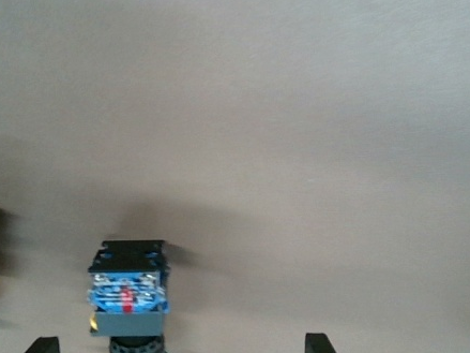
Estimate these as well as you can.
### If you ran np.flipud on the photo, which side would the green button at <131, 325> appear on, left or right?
left

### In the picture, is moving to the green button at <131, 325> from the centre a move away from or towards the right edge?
away from

